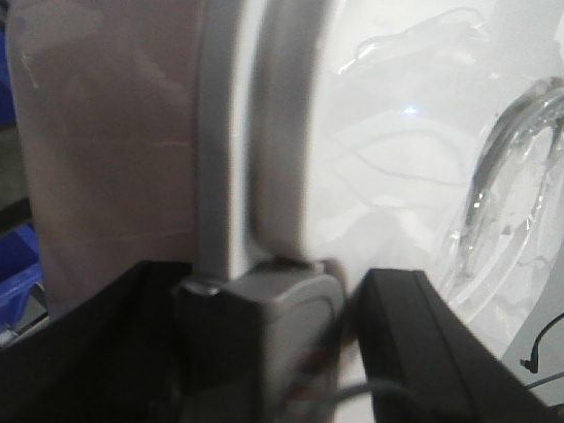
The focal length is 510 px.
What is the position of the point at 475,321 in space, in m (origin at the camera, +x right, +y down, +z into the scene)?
(0.090, 0.051, 0.241)

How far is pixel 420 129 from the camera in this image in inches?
5.27

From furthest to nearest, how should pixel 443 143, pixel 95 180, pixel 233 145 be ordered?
pixel 443 143 → pixel 95 180 → pixel 233 145

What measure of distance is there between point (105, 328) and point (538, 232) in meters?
0.24

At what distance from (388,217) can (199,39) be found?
2.76 inches

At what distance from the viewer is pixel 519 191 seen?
231mm

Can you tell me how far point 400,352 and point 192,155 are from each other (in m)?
0.05

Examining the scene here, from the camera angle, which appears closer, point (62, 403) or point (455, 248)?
point (62, 403)

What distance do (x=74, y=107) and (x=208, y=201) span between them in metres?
0.04

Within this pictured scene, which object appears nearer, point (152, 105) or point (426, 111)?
point (152, 105)

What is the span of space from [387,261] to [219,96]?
2.84 inches

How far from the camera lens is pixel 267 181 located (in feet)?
0.31

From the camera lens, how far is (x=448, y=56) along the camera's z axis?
12.8 cm

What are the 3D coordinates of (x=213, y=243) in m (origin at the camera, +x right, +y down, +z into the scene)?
(-0.013, 0.006, 0.097)

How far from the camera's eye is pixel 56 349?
7.8cm

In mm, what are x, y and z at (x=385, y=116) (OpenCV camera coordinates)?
(22, -21, 111)

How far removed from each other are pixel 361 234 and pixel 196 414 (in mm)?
51

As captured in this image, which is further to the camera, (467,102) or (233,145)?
(467,102)

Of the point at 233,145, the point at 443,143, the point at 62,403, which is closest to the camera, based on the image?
the point at 62,403

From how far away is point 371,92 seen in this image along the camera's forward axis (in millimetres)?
103

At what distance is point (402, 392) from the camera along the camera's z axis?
7.8 cm

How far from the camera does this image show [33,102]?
0.11 m

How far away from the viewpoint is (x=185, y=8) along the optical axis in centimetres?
8.9
